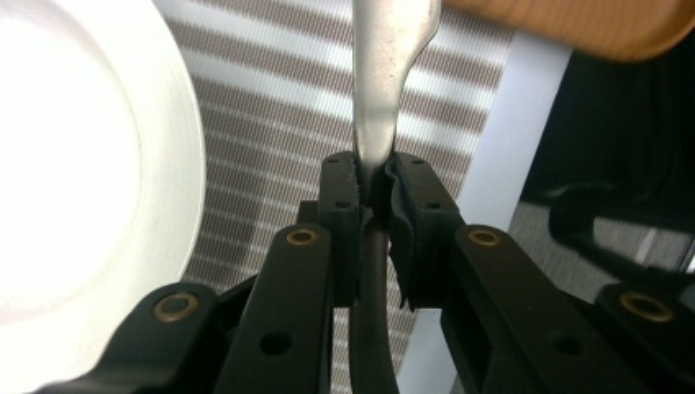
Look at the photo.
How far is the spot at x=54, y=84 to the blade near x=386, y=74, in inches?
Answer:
Straight line: 7 inches.
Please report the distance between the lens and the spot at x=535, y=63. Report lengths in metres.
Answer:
Estimated at 0.18 metres.
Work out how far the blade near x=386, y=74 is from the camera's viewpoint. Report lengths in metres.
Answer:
Looks like 0.09 metres.
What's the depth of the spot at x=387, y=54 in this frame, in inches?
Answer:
Close to 4 inches.
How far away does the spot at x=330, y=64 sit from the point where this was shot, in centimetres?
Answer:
The depth is 17 centimetres.
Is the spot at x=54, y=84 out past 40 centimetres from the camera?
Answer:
no
